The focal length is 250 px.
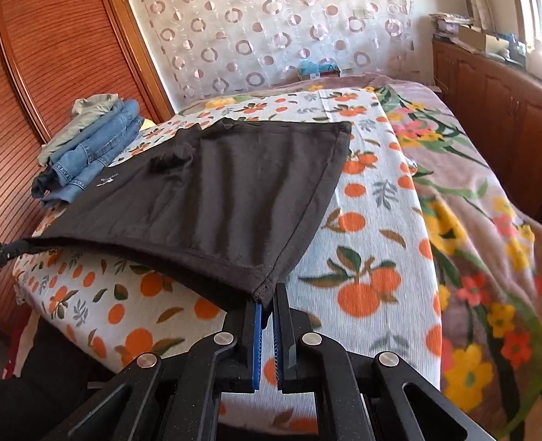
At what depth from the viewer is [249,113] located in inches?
17.77

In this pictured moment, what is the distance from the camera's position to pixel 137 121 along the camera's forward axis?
1.785 feet

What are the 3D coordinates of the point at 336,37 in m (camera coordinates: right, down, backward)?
(0.517, -1.435, -1.585)

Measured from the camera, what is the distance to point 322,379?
0.061m

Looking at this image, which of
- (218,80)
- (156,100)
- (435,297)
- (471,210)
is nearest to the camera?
(435,297)

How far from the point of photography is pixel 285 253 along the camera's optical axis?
0.534ft

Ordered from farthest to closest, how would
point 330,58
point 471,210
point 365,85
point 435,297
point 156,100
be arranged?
1. point 330,58
2. point 156,100
3. point 365,85
4. point 471,210
5. point 435,297

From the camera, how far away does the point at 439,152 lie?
25.46 inches

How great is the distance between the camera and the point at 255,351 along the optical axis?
77 millimetres

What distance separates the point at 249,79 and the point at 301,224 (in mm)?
2177

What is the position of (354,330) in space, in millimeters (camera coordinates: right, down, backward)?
(50, 65, -137)

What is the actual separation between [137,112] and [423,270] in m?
0.654

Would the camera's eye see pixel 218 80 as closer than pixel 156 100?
No

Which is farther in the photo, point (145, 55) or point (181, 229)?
point (145, 55)

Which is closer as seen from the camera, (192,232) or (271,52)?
(192,232)

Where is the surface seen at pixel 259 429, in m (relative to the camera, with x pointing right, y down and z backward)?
(-0.006, 0.115, -0.107)

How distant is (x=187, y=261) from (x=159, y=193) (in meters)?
0.163

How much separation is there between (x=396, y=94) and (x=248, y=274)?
1.278m

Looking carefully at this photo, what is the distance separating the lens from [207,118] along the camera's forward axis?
0.500 metres

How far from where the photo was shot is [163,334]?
0.163 metres

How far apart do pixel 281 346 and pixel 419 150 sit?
0.796 metres

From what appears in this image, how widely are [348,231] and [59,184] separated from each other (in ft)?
1.807

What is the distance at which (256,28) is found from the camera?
1.635 metres
